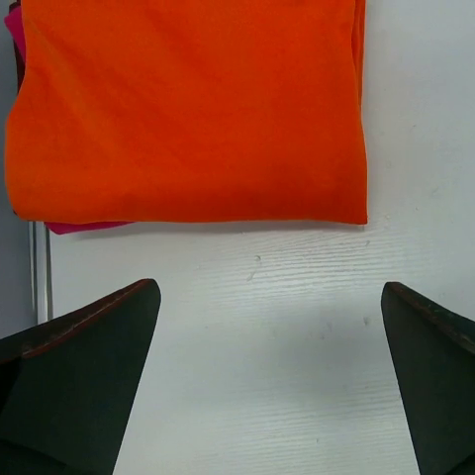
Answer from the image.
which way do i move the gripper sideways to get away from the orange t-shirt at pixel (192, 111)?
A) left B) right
B)
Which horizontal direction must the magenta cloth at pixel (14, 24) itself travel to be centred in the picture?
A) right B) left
A)
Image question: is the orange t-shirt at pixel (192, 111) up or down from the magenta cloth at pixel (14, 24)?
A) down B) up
A)
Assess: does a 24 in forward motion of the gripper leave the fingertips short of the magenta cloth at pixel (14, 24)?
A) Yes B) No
B)
